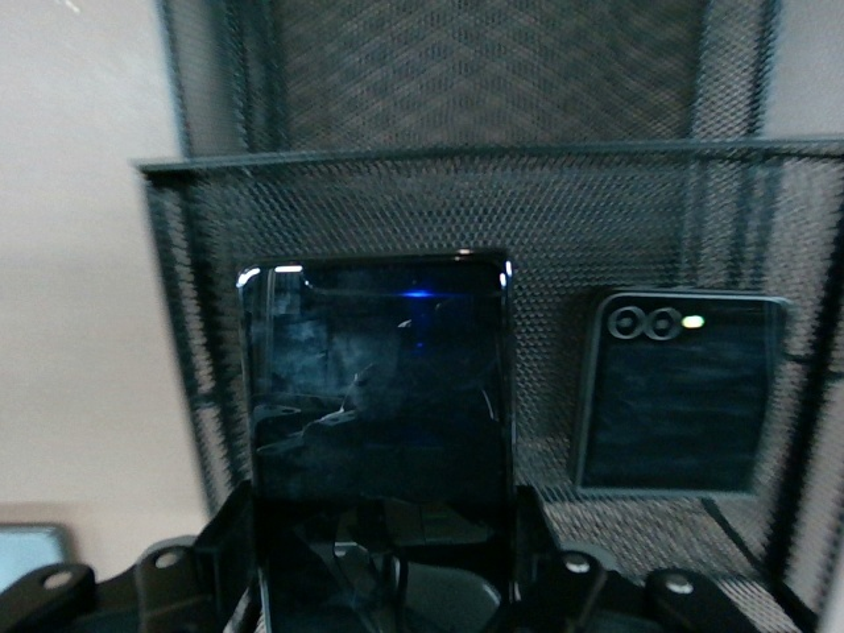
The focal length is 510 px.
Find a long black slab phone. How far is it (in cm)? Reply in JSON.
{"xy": [376, 397], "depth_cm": 14.5}
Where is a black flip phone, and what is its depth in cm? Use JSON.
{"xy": [673, 397], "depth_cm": 19.0}
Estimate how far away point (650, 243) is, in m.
0.311
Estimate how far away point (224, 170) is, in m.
0.171
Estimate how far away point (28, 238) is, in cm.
31.3
